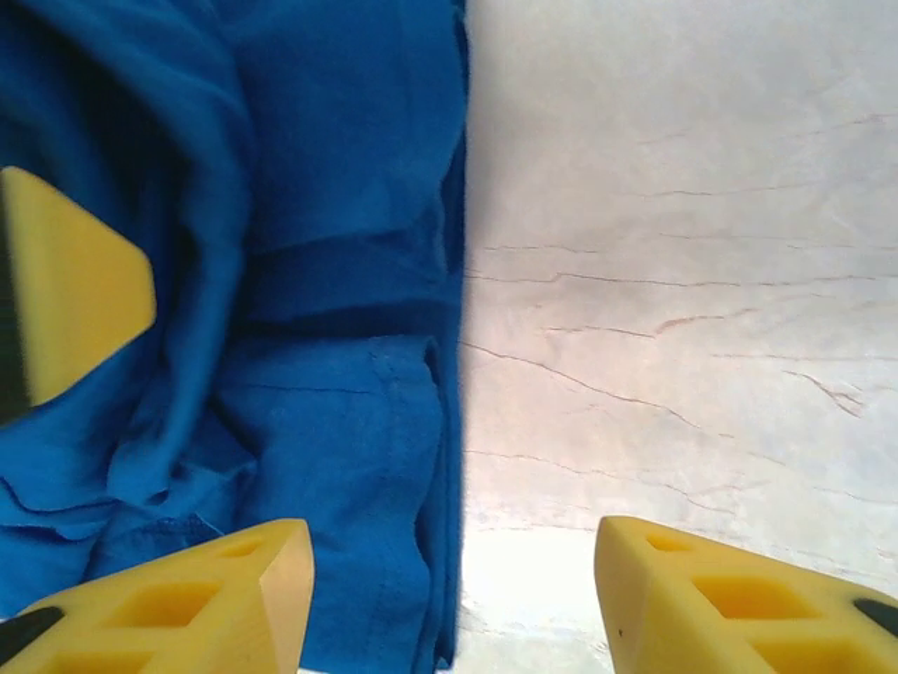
Still short of the blue cloth at (272, 143) after the jaws advance 0.2m straight ahead? -> nope
Where is the blue cloth at (272, 143) left-right relative to the gripper fingers, and how far? Give it in meters. -> left 0.057m
Up or down, in the image from the gripper's camera, to point the fingers at the blue cloth at (272, 143)? -> up
